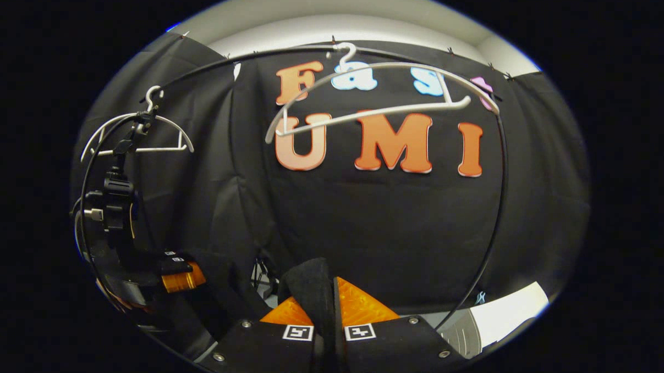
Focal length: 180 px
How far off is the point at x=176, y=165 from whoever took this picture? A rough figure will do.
about 73 centimetres
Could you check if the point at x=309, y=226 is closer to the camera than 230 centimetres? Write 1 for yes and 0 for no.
1
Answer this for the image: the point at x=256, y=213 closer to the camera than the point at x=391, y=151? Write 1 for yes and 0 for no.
0
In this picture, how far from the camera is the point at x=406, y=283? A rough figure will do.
about 85 centimetres
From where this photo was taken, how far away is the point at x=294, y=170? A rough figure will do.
about 92 centimetres
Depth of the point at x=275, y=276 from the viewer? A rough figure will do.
about 97 centimetres
